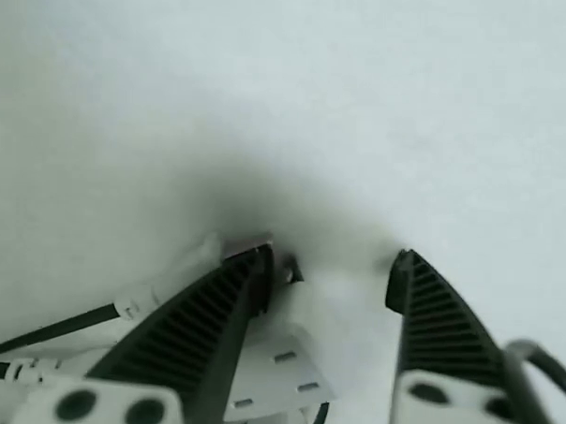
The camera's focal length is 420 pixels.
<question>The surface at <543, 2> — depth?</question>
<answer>0.104 meters</answer>
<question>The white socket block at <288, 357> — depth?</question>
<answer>0.142 meters</answer>
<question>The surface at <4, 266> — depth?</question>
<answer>0.157 meters</answer>
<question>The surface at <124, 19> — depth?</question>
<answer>0.106 meters</answer>
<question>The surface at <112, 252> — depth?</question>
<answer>0.153 meters</answer>
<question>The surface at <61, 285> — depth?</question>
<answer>0.163 meters</answer>
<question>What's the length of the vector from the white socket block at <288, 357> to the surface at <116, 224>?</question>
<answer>0.073 meters</answer>
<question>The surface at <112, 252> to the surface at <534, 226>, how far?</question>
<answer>0.145 meters</answer>
